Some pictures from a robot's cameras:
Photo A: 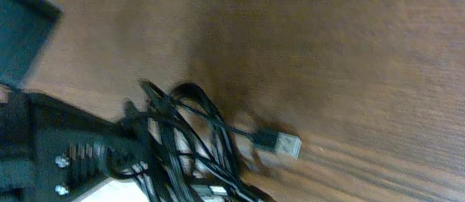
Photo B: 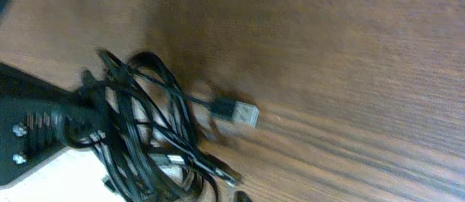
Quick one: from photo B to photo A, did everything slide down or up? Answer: down
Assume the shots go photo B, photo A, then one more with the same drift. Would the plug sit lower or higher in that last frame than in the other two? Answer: lower
